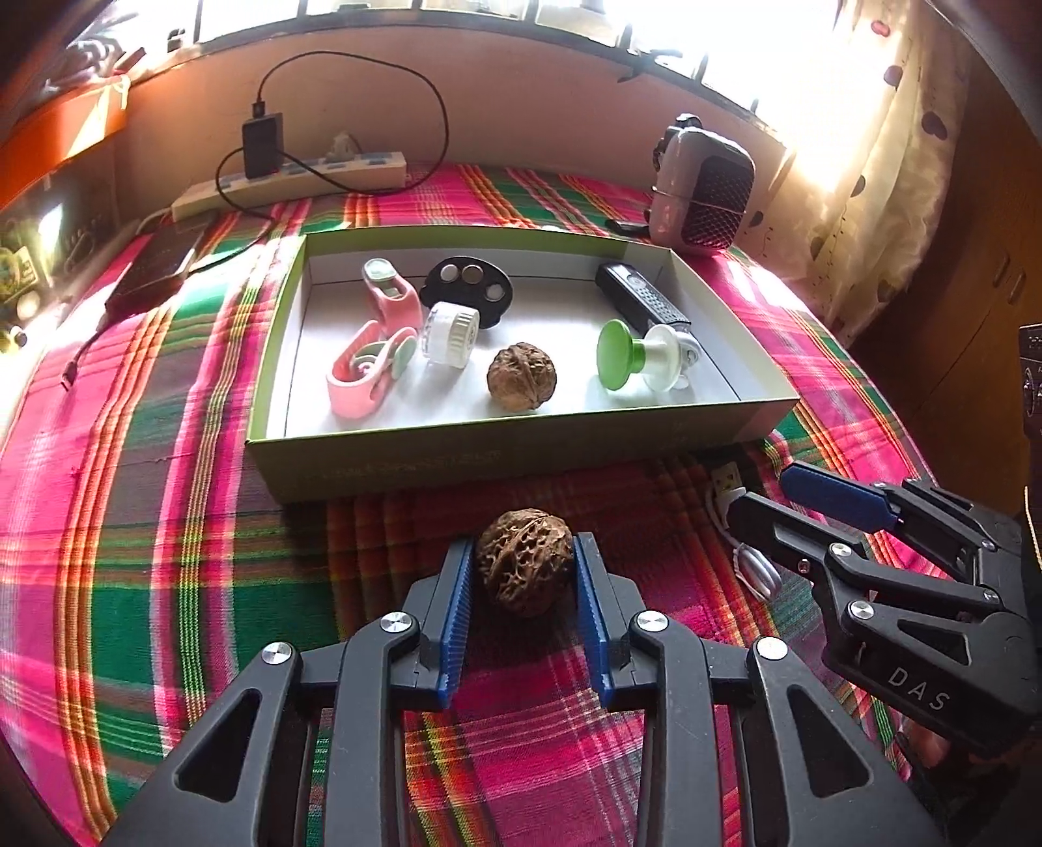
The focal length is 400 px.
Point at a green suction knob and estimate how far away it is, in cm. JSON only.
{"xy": [620, 354], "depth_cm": 17.4}
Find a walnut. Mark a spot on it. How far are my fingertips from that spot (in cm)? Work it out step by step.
Where the fingertips would meet: at (520, 547), depth ≈ 13.1 cm
Walnut: at (522, 554), depth ≈ 10.6 cm
Ahead = object depth − fingertip depth = 10.6 − 13.1 = -2.5 cm
Right of the fingertips ≈ 0.1 cm
Down from the fingertips ≈ -0.5 cm
Distance = √(ahead² + right² + down²) = √((-2.5)² + 0.1² + (-0.5)²) = 2.6 cm
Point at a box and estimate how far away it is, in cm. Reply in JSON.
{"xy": [439, 430], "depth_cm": 11.5}
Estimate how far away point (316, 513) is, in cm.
12.6
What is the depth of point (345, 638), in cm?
10.4
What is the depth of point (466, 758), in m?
0.090
